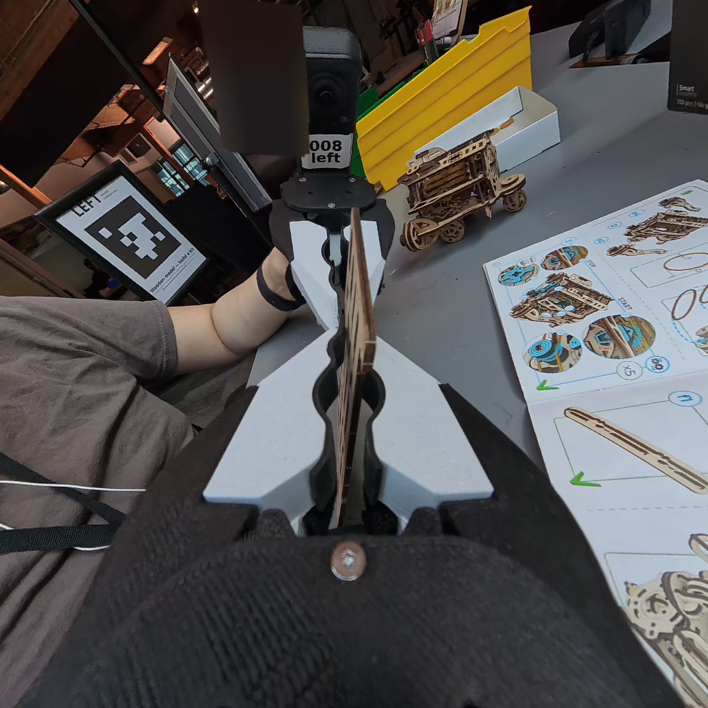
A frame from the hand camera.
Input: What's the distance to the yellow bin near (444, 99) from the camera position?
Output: 469 millimetres
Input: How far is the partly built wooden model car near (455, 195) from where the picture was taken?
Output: 303 millimetres
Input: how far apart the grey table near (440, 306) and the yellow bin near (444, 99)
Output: 412 millimetres
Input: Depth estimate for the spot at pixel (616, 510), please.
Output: 121 millimetres
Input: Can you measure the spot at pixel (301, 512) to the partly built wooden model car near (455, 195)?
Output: 327 millimetres
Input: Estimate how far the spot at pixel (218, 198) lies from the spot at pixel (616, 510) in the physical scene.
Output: 1671 millimetres
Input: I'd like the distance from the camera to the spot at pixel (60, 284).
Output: 4443 millimetres
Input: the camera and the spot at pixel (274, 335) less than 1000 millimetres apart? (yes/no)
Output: yes
